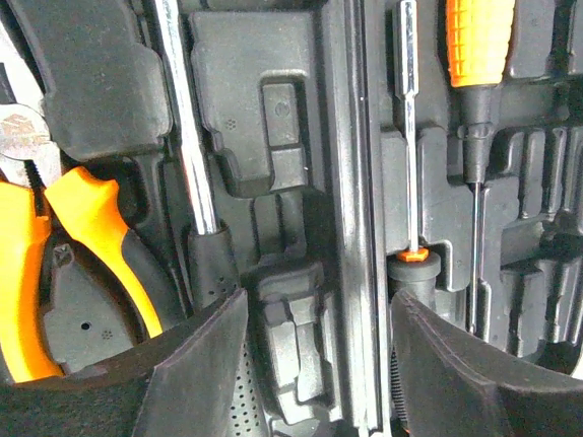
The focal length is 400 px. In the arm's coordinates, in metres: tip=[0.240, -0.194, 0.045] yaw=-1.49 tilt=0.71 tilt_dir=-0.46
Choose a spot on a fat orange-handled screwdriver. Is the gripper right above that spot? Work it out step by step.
Fat orange-handled screwdriver: pixel (479, 24)
Spot straight below the gripper: (302, 284)
Gap right in the image ≈ 0.073 m
Gap up in the image ≈ 0.102 m
Image right, in the arm's axes = (cos(yaw), sin(yaw)) = (cos(-1.49), sin(-1.49)) = (0.081, -0.997)
Image up, in the arm's axes = (-sin(yaw), cos(yaw)) = (0.997, 0.081)
Move = gap right × image right + gap up × image up = 0.073 × (0.081, -0.997) + 0.102 × (0.997, 0.081) = (0.108, -0.065) m
Target = tip + move = (0.240, -0.194) + (0.108, -0.065) = (0.348, -0.259) m
Distance to move = √(0.108² + (-0.065)²) = 0.126 m
Lined up (within 0.02 m)? 0.126 ≥ 0.02, so no
